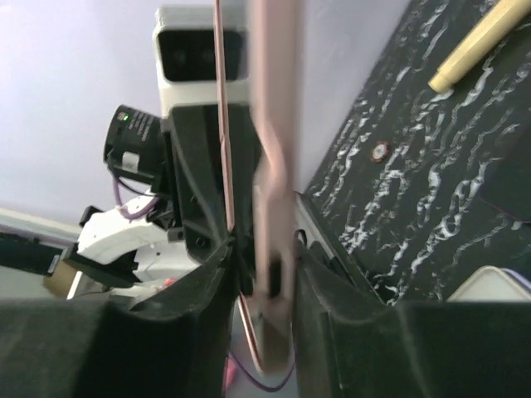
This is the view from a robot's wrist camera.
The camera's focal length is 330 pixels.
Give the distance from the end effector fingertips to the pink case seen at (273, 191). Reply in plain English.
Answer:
The gap from the gripper tips to the pink case seen at (273, 191) is around 0.061 metres.
